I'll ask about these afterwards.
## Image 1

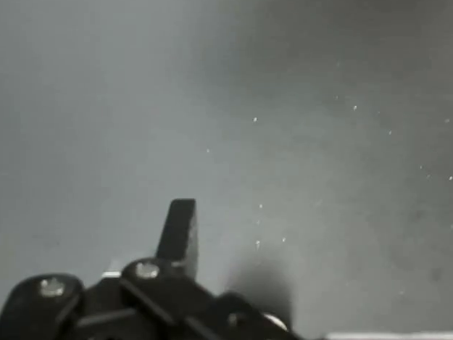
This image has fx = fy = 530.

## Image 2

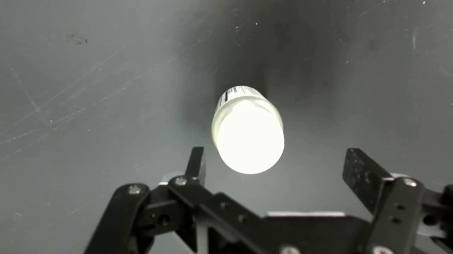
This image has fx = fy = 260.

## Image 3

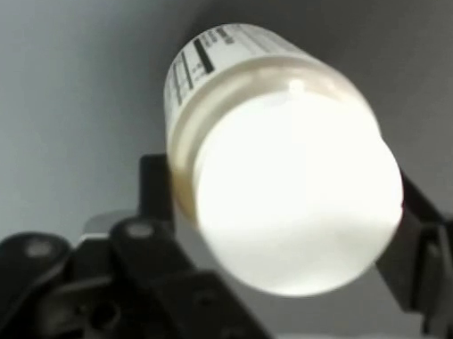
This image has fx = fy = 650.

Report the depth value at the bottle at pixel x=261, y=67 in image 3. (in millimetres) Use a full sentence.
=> In camera coordinates, the bottle at pixel x=261, y=67 in image 3 has a depth of 151 mm.
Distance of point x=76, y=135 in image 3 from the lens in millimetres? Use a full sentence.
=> The distance from the camera to point x=76, y=135 in image 3 is 245 mm.
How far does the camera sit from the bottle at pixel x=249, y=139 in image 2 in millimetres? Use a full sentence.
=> From the lens, the bottle at pixel x=249, y=139 in image 2 is about 157 mm away.
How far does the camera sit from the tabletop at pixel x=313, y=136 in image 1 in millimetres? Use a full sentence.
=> Looking through the camera, the tabletop at pixel x=313, y=136 in image 1 is about 349 mm away.
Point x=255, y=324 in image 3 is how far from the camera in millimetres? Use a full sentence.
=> Seen from the camera, point x=255, y=324 in image 3 lies at a depth of 94 mm.
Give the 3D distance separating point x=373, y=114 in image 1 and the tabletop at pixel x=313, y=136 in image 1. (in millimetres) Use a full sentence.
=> The direct distance between point x=373, y=114 in image 1 and the tabletop at pixel x=313, y=136 in image 1 works out to 41 mm.
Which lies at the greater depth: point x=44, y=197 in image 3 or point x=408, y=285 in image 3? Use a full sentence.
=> When point x=44, y=197 in image 3 and point x=408, y=285 in image 3 are compared by camera distance, the farther is point x=44, y=197 in image 3.
